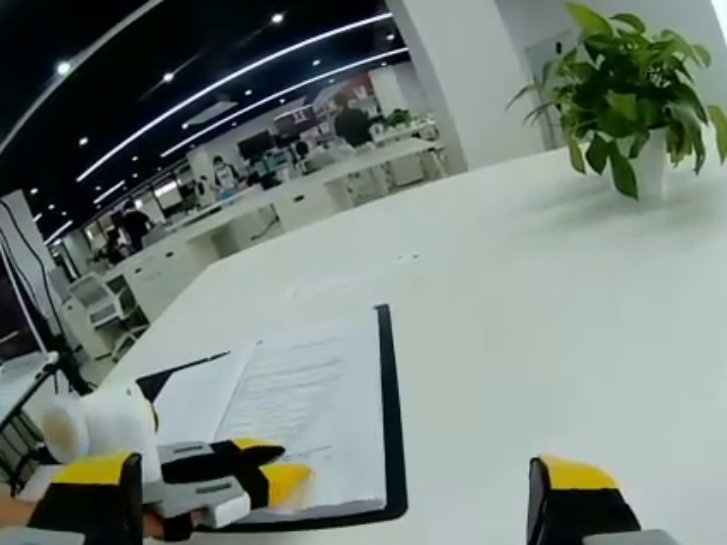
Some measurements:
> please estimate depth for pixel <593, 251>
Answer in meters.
0.437 m
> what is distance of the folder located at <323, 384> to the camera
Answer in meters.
0.376 m
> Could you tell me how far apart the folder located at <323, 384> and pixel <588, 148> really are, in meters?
0.595 m
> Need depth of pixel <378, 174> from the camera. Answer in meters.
4.772 m
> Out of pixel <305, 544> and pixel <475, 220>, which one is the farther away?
Pixel <475, 220>
